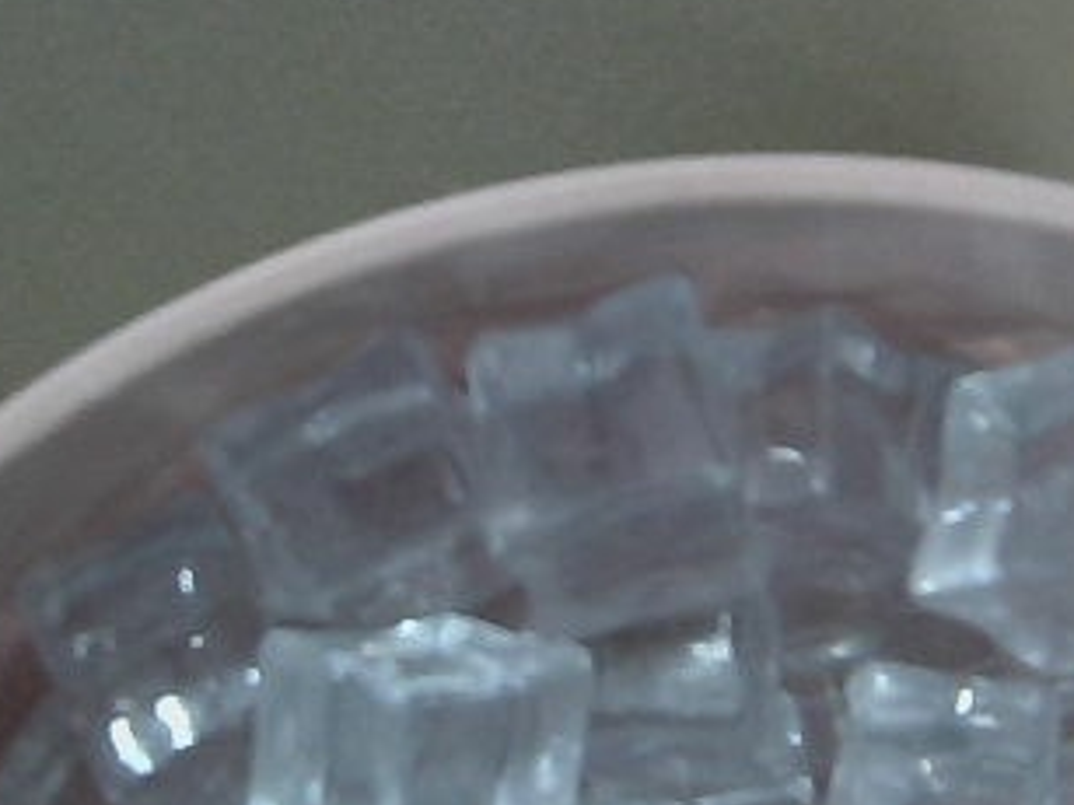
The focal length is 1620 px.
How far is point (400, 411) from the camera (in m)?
0.15
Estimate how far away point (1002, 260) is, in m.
0.13
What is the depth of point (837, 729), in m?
0.16
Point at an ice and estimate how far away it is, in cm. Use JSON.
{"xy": [418, 757], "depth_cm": 14.9}
